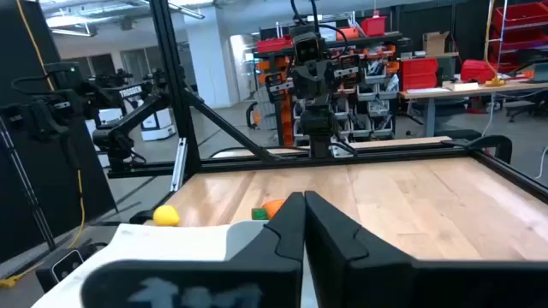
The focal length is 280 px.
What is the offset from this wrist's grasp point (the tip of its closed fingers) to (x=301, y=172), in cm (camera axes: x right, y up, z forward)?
(5.8, -2.7, 60.4)

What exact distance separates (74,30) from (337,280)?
5.80 meters

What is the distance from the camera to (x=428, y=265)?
0.03m

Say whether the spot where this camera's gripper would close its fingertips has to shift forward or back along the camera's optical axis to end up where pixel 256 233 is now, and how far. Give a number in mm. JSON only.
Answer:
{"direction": "forward", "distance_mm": 257}

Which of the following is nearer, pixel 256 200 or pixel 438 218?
pixel 438 218

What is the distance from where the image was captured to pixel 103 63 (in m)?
4.54

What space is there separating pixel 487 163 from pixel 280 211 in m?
0.71

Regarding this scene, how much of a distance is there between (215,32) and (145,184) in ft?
10.34

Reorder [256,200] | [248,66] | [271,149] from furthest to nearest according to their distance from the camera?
[248,66] → [271,149] → [256,200]

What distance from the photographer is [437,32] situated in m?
3.76

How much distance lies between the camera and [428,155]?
69.8 centimetres

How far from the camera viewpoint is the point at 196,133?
800 millimetres

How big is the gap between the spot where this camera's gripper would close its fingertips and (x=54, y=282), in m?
0.42

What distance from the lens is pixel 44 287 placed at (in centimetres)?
36.0

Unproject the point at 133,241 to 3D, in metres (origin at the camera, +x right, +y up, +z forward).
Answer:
(-0.239, -0.146, 0.460)

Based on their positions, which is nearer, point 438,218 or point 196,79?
point 438,218

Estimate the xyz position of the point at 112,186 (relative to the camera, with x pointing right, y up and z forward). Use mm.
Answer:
(-1732, -341, 2916)

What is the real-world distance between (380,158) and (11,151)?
2.31 metres

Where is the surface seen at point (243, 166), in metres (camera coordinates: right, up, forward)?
(-0.088, -0.032, 0.766)

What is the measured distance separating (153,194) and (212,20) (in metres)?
3.47

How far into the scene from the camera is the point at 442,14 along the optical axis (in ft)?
12.23

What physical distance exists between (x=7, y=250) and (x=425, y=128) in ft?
11.25

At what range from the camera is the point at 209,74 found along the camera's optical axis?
5011mm

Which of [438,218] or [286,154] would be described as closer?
[438,218]

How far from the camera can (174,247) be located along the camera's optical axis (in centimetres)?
44.2

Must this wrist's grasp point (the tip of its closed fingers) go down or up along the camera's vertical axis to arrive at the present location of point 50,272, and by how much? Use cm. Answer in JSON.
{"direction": "down", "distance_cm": 13.7}

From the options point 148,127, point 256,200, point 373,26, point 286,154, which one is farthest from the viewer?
point 148,127
